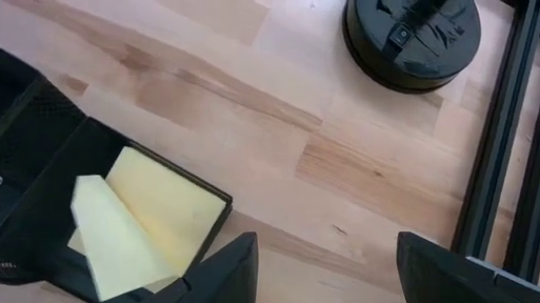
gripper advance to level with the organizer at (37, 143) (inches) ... 3.2
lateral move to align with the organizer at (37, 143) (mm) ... 152 left
